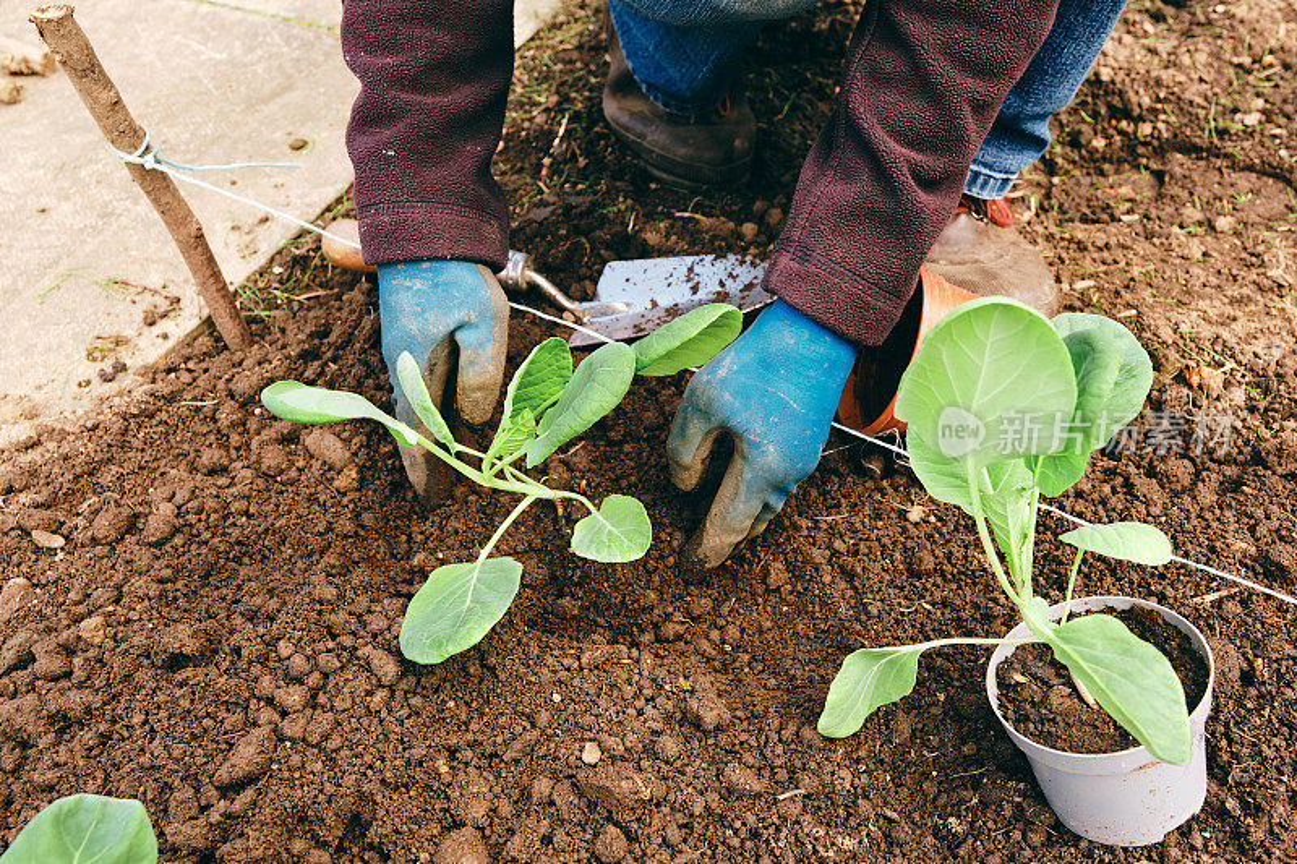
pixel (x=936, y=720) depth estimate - 635 millimetres
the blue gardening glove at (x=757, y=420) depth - 672 millimetres
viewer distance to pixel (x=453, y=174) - 714 millimetres
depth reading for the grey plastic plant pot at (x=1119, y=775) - 556 millimetres
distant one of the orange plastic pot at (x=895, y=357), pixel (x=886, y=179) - the orange plastic pot at (x=895, y=357)
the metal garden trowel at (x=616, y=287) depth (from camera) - 834 millimetres
